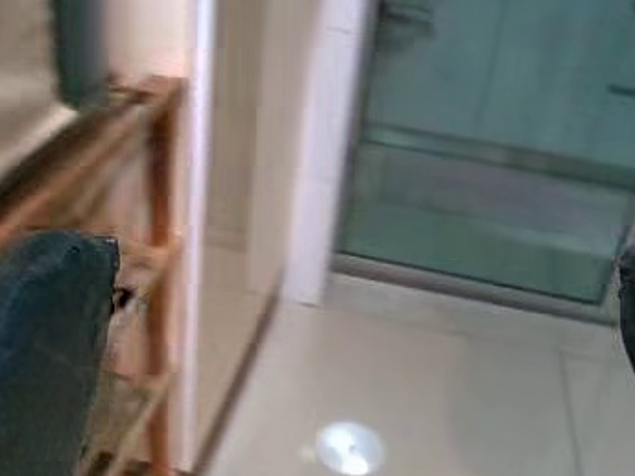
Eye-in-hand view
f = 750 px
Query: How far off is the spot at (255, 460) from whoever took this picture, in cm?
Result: 109.8 cm
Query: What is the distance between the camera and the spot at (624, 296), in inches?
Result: 4.0 in
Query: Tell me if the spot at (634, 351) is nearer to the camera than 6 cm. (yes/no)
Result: no
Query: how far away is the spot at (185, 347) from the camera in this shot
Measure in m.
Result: 0.884 m
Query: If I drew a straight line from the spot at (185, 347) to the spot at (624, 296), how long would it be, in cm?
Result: 81.4 cm
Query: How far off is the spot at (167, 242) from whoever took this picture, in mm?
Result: 799 mm
